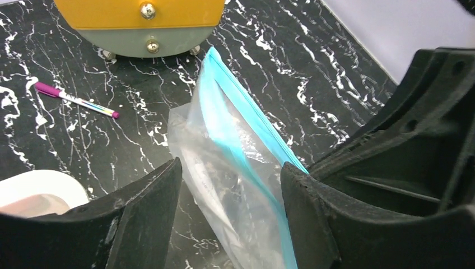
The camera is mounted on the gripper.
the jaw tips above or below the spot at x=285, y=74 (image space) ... below
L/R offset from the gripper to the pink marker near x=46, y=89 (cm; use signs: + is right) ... -31
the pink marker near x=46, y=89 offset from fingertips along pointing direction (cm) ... 23
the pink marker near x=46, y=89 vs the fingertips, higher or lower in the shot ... higher
